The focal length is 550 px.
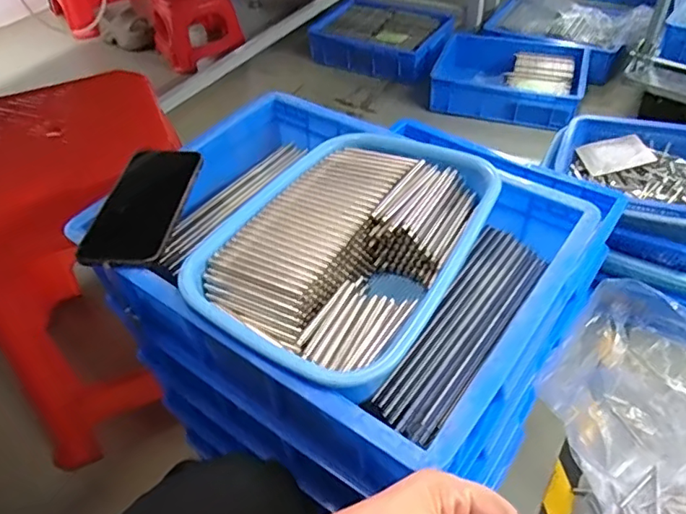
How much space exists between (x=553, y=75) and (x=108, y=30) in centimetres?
153.7

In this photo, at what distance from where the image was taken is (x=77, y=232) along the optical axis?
20.17 inches

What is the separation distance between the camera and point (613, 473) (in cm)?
80.1

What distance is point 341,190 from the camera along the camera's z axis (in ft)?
1.811

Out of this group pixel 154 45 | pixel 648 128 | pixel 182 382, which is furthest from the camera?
pixel 154 45

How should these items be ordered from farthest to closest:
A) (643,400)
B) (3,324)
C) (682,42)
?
(682,42), (643,400), (3,324)

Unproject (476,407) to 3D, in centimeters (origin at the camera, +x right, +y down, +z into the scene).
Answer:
(9.0, 10.2, 36.8)

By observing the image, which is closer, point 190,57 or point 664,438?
point 664,438

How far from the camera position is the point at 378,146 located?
23.27 inches

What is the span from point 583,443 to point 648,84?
101.6 centimetres

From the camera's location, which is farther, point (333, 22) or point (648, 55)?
point (333, 22)

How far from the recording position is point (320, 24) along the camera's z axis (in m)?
1.927

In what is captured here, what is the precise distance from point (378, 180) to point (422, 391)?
222 millimetres

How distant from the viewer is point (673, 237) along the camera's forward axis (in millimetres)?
872

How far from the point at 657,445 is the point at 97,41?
212.0 cm

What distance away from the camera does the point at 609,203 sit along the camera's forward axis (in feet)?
2.702

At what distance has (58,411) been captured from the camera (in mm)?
805

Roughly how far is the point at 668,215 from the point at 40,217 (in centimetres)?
89.2

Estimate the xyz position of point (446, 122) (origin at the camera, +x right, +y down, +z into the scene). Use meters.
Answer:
(0.307, -0.399, 1.613)

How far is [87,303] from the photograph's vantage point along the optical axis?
1.153 metres

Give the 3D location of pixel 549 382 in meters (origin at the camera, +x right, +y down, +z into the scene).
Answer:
(0.316, 0.192, 0.834)

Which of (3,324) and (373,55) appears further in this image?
(373,55)

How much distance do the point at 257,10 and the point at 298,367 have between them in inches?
87.64
